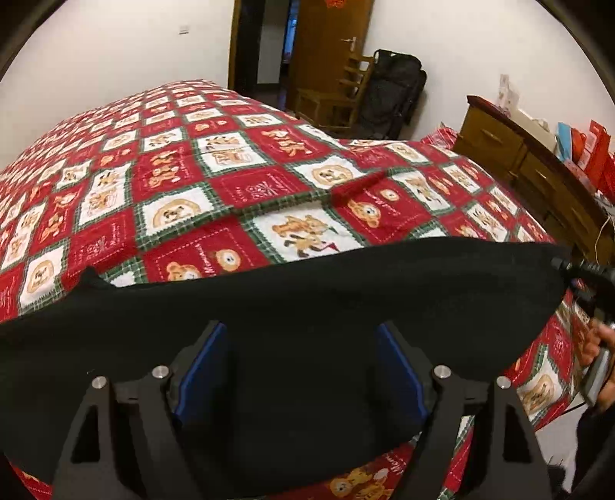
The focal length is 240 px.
In the actual world, the wooden chair near (338, 103) is how far from pixel (188, 254)? Roughly is fine.
6 ft
camera to the wooden chair near (338, 103) distance pls
Roughly is fine.
5 ft
Taking depth into account, what's the distance between the black bag near (396, 96) and pixel (304, 67)? Roughly is fine.
4 ft
How far is the black bag near (396, 96) from where the picture was taken? Roughly is fine.
4 ft
What's the depth of pixel (339, 93) in this frame? Roughly is fine.
5 ft
I want to know how far pixel (272, 103) is from the camera. Roughly is fine.
9 ft
Camera-to-pixel (304, 67) range? Roughly is fine.
6 ft
I'm wondering how far pixel (279, 276) is from pixel (272, 103). Roughly is fine.
11 ft
